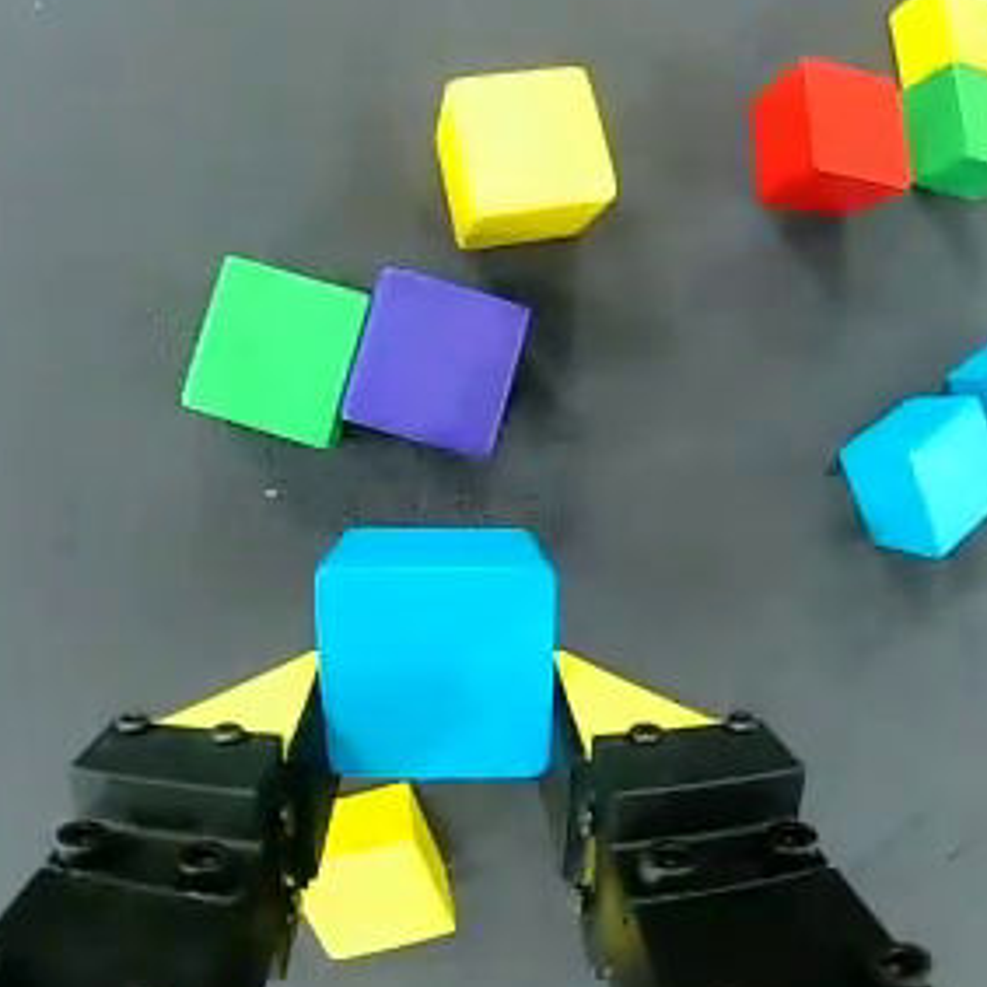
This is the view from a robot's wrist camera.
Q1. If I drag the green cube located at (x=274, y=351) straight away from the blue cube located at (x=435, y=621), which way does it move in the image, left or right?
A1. Left.

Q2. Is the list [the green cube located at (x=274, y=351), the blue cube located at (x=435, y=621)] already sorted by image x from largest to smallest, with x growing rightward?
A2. No.

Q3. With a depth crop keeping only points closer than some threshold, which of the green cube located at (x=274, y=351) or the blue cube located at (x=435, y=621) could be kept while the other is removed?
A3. The blue cube.

